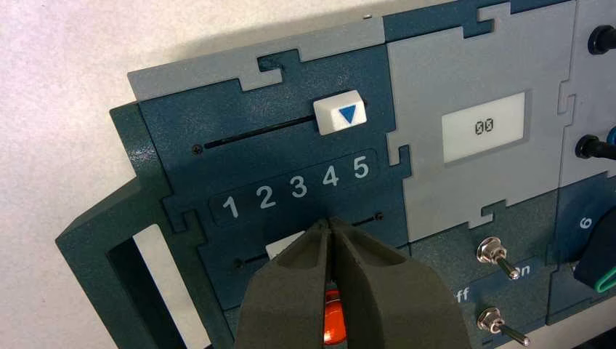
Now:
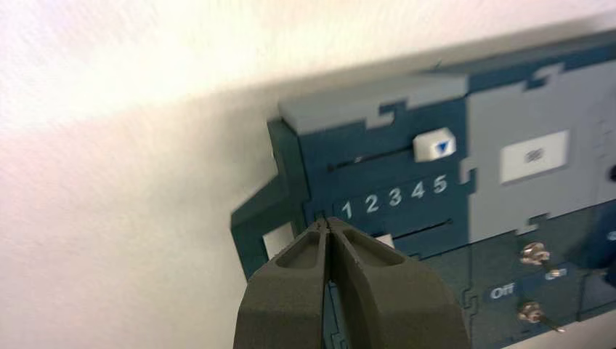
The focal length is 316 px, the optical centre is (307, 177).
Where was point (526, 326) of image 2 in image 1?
[486, 337]
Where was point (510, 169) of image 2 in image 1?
[454, 145]
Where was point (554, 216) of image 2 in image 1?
[514, 203]
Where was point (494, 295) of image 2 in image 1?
hidden
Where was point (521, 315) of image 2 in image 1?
[481, 324]
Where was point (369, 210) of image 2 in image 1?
[263, 206]
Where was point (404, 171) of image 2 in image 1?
[308, 151]
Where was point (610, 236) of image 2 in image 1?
[583, 224]
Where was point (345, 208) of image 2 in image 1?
[227, 204]
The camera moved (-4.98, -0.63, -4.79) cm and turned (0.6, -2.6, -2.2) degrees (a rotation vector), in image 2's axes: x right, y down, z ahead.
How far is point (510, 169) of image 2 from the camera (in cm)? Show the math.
Match in image 1: (454, 145)
Lens distortion: small
With the camera's turn undone = (454, 145) rotated by (-0.6, 2.6, 2.2) degrees = (473, 154)
Shift in x = 473 - 510 = -37 px
Pixels from centre = 473 - 307 = 166 px
Depth = (focal length * move right - pixels from centre * move ahead) / shift = (316 * (-4.98) - 166 * (-4.79)) / (-37) = (-1573.68 - (-795.14)) / (-37) = -778.54 / (-37) = 21.0 cm
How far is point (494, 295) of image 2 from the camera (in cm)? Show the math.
Match in image 1: hidden, so can't triangulate
Depth by eye: about 23.1 cm
